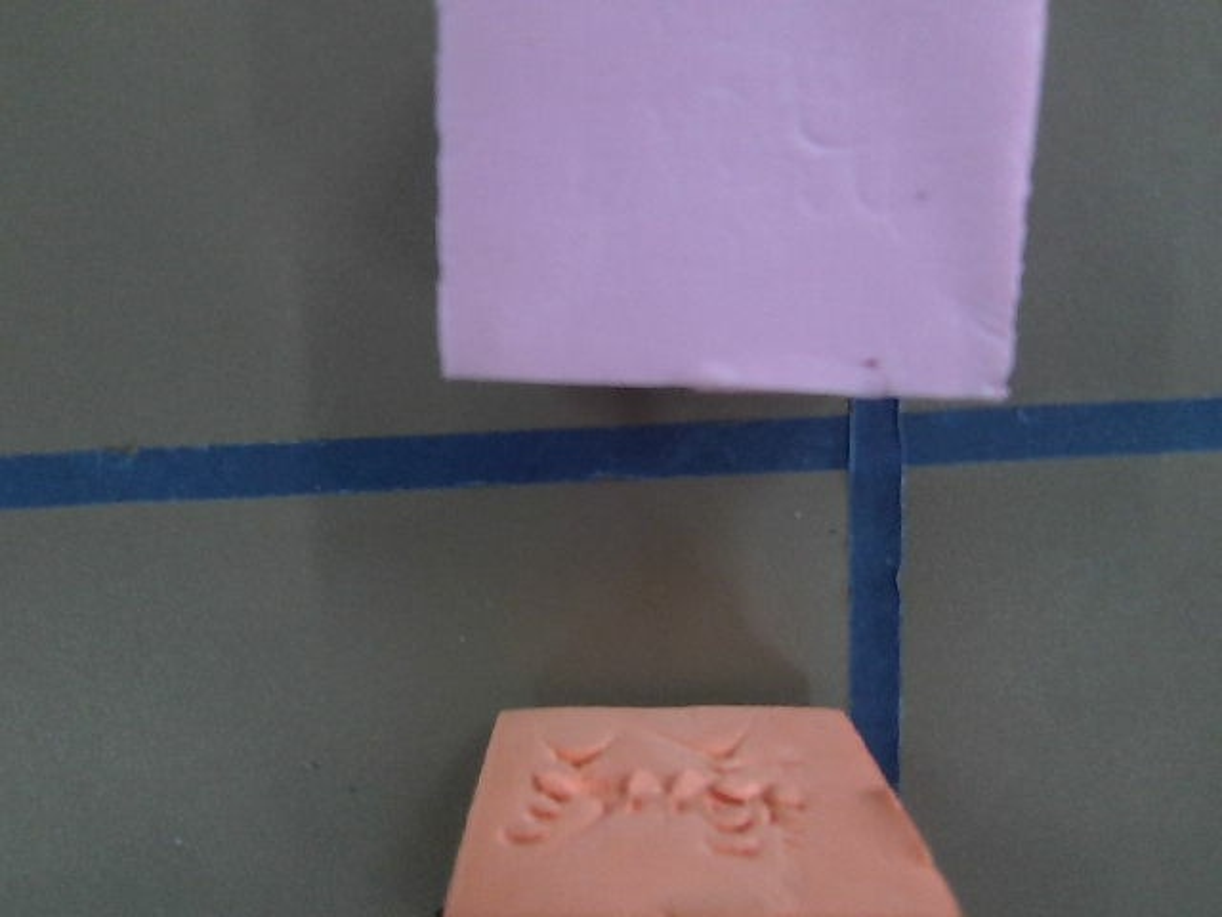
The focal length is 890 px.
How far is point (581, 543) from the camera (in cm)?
16.0
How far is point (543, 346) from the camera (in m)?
0.094
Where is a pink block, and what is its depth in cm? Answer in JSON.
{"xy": [736, 190], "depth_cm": 9.2}
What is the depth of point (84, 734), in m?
0.164
